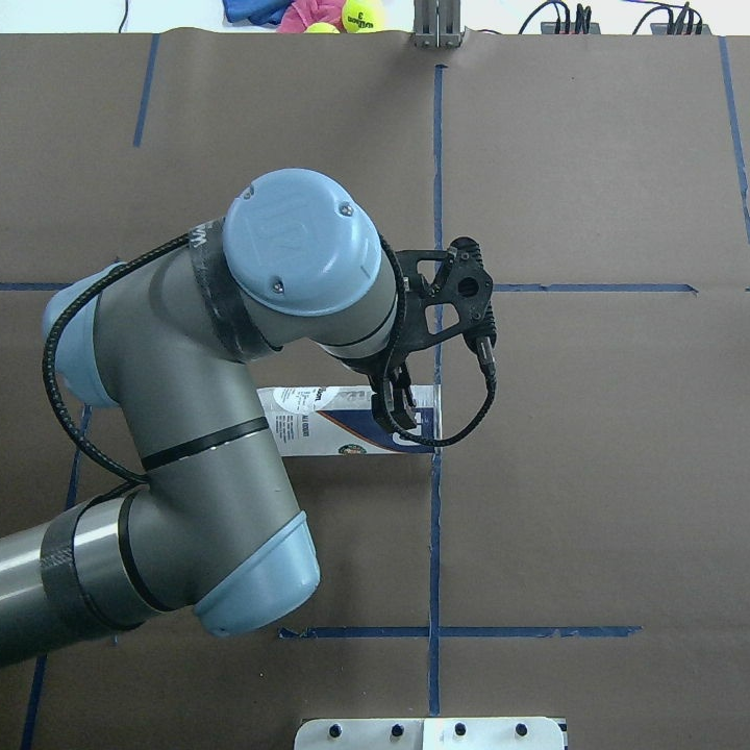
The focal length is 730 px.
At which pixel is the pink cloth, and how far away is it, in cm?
(302, 14), 116.0 cm
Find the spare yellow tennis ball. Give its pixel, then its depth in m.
(358, 16), 1.119 m
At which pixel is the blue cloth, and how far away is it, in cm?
(239, 13), 117.7 cm
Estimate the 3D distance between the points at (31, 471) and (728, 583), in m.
0.78
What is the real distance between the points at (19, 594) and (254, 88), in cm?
78.9
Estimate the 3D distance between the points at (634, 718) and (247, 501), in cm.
51.7
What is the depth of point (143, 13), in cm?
119.0
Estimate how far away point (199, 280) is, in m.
0.40
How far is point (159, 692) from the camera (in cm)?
73.5
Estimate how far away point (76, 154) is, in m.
0.97
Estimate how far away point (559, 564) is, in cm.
78.4
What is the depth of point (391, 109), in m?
0.99
